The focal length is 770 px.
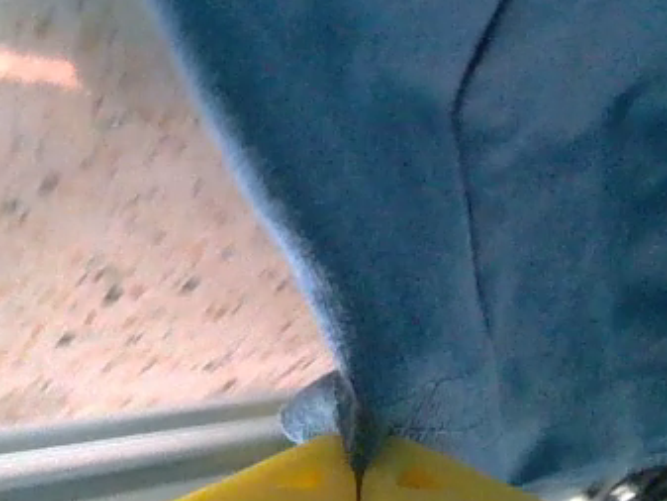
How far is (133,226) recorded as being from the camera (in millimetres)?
149

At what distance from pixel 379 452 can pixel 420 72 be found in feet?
0.309

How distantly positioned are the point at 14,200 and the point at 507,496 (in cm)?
9.6

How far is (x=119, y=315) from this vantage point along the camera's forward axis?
16.1 cm

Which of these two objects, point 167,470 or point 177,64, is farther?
point 167,470

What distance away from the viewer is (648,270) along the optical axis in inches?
8.10

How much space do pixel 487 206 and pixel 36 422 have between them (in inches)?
4.49

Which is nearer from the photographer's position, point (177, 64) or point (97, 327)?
point (177, 64)

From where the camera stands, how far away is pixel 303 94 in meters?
0.138

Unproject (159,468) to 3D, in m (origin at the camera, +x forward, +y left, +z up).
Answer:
(0.200, 0.044, -0.055)

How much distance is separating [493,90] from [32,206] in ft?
0.333

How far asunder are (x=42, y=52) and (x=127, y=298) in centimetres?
5.7

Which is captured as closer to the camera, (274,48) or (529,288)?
(274,48)

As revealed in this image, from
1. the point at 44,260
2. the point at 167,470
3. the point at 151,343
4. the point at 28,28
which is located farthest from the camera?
the point at 167,470

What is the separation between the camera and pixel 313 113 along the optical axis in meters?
0.140

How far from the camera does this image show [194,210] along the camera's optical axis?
15.4cm

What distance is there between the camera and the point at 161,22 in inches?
4.82

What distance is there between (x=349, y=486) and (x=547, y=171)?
136 mm

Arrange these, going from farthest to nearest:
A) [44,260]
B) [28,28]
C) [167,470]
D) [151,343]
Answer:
[167,470] > [151,343] > [44,260] > [28,28]

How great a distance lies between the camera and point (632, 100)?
0.201m

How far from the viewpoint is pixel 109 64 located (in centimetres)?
12.5

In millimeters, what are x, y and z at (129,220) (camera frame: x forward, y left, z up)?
(147, 39, 6)

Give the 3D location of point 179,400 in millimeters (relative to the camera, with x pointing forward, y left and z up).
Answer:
(187, 37, -36)
